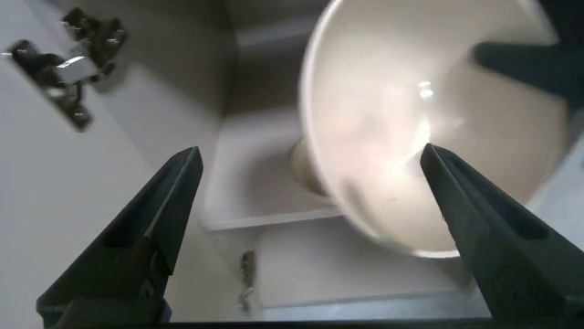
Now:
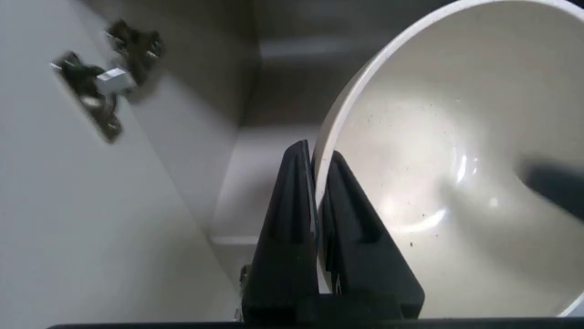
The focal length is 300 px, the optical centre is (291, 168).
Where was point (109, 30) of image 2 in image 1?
[64, 19]
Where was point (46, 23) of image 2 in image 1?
out of view
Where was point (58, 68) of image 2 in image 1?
[9, 56]
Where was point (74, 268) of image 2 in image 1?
[57, 257]
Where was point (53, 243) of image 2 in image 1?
[30, 233]
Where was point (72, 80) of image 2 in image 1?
[29, 69]
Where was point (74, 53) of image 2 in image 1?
[27, 41]
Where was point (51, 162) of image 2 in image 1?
[17, 152]
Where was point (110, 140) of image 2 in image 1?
[81, 130]
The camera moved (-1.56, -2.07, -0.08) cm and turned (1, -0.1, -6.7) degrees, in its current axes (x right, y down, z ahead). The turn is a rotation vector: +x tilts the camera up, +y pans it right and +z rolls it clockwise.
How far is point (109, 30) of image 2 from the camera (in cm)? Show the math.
Match in image 1: (64, 19)
Lens distortion: small
Corrected for the turn = (64, 19) rotated by (-1, 0.1, 6.7) degrees = (85, 1)
Parallax in y = 1 − 30 = -29 px
Pixels from centre = 1 − 168 = -167 px
Depth = (focal length × move down − pixels from centre × move ahead) / parallax = (300 × (-2.07) − (-167) × (-0.08)) / (-29) = (-621 − 13.36) / (-29) = -634.36 / (-29) = 21.9 cm
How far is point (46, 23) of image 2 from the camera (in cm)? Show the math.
Match in image 1: out of view, so can't triangulate
Estimated depth ≈ 16.7 cm
